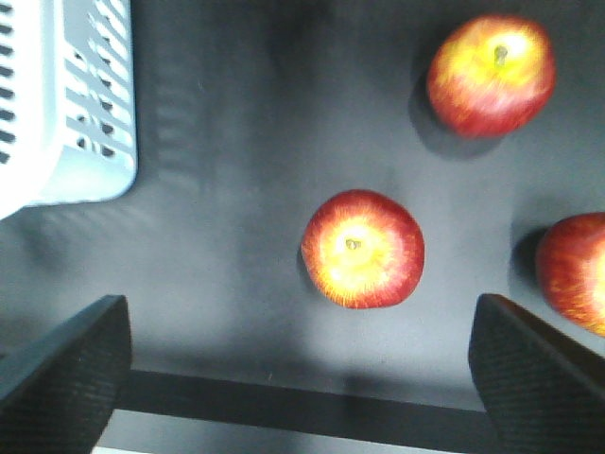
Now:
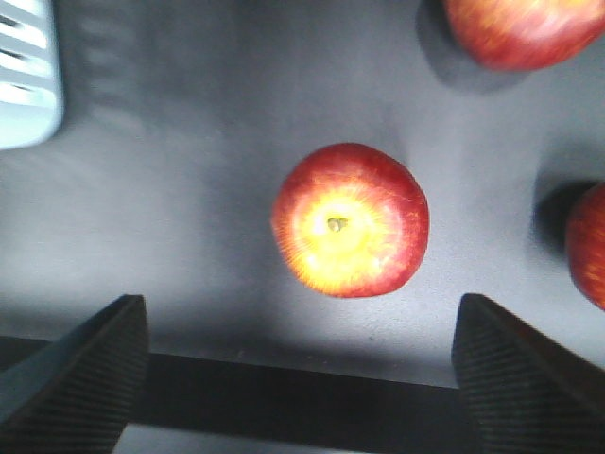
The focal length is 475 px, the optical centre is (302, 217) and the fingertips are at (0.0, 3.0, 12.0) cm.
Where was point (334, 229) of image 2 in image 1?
[351, 247]
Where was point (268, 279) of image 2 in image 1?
[294, 309]
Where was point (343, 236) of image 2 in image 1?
[358, 253]
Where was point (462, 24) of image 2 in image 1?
[440, 104]
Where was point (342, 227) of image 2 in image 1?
[357, 247]
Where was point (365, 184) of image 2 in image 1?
[373, 214]
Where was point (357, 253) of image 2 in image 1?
[369, 266]
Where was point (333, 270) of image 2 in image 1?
[350, 280]
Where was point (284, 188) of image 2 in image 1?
[311, 221]
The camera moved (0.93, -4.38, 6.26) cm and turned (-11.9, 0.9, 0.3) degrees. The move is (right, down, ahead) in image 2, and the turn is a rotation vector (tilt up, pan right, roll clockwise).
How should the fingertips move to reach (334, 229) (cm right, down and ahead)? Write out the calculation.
Same point in image 1: (351, 247)
Lens distortion: small
Corrected for the turn = (351, 247) rotated by (11.9, -0.9, -0.3) degrees = (344, 148)
Parallax in y = 148 − 229 = -81 px
Pixels from centre = 148 − 217 = -69 px
Depth = (focal length × move down − pixels from centre × move ahead) / parallax = (475 × (-4.38) − (-69) × 6.26) / (-81) = (-2080.5 − (-431.94)) / (-81) = -1648.56 / (-81) = 20.4 cm
Right of the camera = (x − centre x) × depth / focal length = (334 − 302) × 20.4 / 475 = 1.4 cm
Down from the camera = (y − centre y) × depth / focal length = (229 − 217) × 20.4 / 475 = 0.5 cm
Offset = (right, down, depth) − fingertips = (1.4, 0.5, 20.4) − (0.0, 3.0, 12.0) = (1.4, -2.5, 8.4) cm
Between the fingers? no
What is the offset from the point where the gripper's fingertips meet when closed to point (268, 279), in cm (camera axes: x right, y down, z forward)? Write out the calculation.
Same point in image 1: (294, 309)
Lens distortion: small
Corrected for the turn = (294, 309) rotated by (11.9, -0.9, -0.3) degrees = (287, 209)
Parallax in y = 209 − 279 = -70 px
Pixels from centre = 209 − 217 = -8 px
Depth = (focal length × move down − pixels from centre × move ahead) / parallax = (475 × (-4.38) − (-8) × 6.26) / (-70) = (-2080.5 − (-50.08)) / (-70) = -2030.42 / (-70) = 29.0 cm
Right of the camera = (x − centre x) × depth / focal length = (268 − 302) × 29.0 / 475 = -2.1 cm
Down from the camera = (y − centre y) × depth / focal length = (279 − 217) × 29.0 / 475 = 3.8 cm
Offset = (right, down, depth) − fingertips = (-2.1, 3.8, 29.0) − (0.0, 3.0, 12.0) = (-2.1, 0.8, 17.0) cm
Between the fingers? no
